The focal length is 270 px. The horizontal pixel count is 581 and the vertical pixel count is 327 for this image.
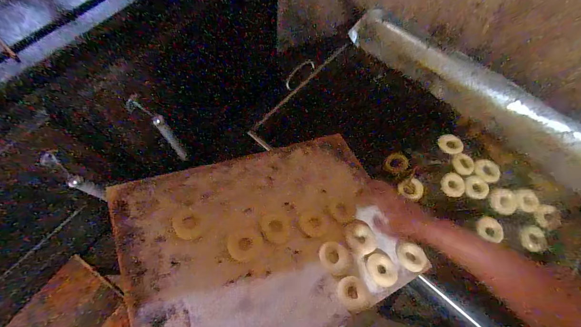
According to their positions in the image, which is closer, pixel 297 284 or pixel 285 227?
pixel 297 284

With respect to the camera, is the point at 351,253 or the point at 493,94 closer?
the point at 351,253

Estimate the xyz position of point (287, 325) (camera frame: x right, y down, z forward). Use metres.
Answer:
(-0.006, 0.298, 0.506)

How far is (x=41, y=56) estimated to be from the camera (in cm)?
44.3

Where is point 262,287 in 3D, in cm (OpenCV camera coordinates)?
(-5.4, 23.9, 53.2)

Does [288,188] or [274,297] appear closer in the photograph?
[274,297]

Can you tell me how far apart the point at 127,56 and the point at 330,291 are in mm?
630

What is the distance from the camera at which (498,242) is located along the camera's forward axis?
0.773 m

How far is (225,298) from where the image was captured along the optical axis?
504mm

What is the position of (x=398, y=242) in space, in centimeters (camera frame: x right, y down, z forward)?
(25.6, 18.8, 65.1)

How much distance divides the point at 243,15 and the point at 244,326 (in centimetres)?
71.5

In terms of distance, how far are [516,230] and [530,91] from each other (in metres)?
0.389

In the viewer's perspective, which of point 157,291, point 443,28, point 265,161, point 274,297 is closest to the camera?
point 157,291

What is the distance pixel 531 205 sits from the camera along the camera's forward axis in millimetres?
805

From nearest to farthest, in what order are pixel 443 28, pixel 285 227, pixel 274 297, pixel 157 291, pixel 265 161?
pixel 157 291, pixel 274 297, pixel 285 227, pixel 265 161, pixel 443 28

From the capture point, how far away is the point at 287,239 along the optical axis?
593mm

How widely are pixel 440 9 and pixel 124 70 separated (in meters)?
0.818

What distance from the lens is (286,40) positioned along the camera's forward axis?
781 mm

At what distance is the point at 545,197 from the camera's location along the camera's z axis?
2.594 ft

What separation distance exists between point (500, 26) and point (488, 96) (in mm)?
190

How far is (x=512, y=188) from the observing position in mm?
822

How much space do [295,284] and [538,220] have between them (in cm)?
75.3

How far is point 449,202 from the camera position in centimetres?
80.5
